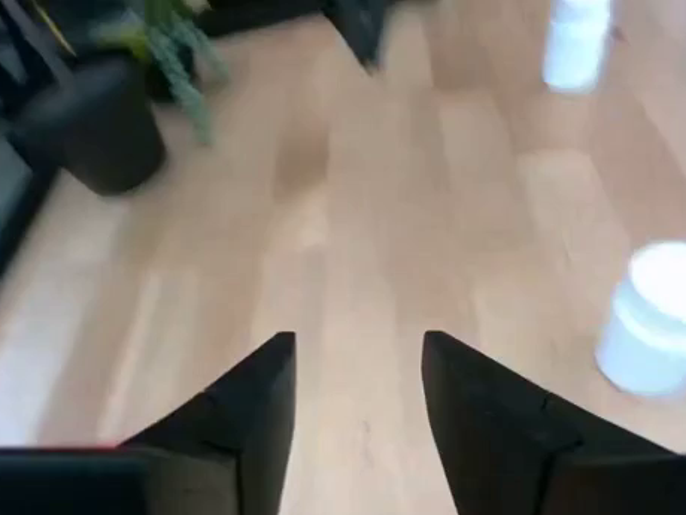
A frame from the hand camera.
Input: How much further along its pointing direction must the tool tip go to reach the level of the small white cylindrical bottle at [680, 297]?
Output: 7.0cm
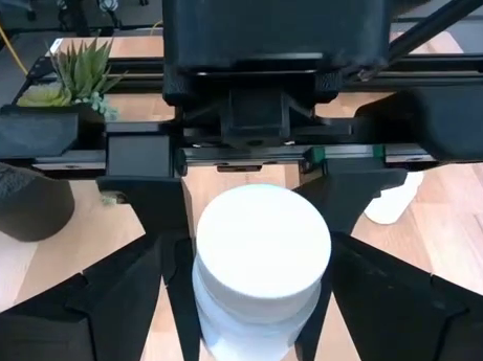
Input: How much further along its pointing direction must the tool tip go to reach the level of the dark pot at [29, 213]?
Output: 19.8cm
